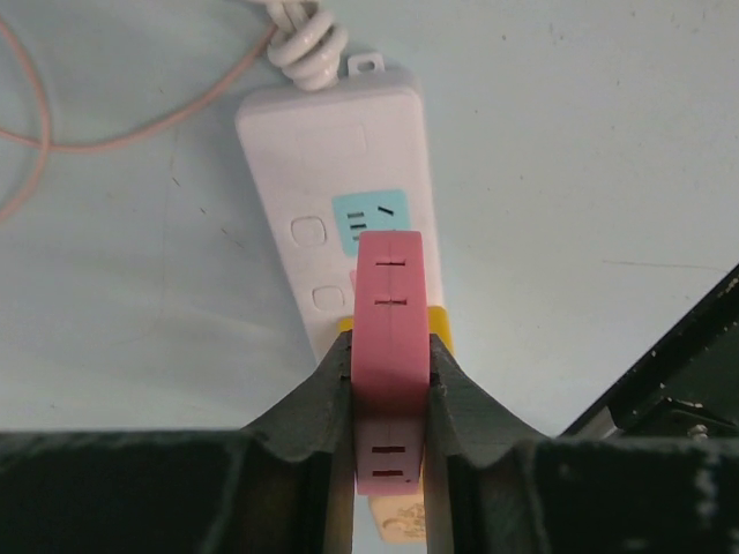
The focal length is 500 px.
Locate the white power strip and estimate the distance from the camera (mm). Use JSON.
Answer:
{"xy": [322, 150], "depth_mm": 212}

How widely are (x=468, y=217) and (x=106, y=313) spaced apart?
0.750 ft

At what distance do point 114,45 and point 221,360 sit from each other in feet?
0.645

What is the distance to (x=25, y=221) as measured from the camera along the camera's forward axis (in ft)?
0.908

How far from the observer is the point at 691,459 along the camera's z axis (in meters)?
0.031

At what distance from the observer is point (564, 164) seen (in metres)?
0.243

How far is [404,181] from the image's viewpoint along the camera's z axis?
0.219 m

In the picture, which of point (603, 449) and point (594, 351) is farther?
point (594, 351)

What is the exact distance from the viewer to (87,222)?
276 mm

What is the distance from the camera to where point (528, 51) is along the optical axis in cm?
21.1

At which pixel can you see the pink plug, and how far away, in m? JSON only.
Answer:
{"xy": [388, 302], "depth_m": 0.114}

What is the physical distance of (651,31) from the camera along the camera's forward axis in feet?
0.669

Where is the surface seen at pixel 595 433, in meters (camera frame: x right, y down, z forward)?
(0.177, 0.123, 0.377)

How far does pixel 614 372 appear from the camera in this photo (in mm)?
333

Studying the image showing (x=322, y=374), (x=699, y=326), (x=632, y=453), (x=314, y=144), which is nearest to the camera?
(x=632, y=453)

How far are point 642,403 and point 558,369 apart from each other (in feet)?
0.246

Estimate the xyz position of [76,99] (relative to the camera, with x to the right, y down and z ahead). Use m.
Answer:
(-0.134, -0.081, 0.235)

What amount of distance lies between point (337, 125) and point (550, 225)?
5.14 inches

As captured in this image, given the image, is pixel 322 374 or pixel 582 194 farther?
pixel 582 194
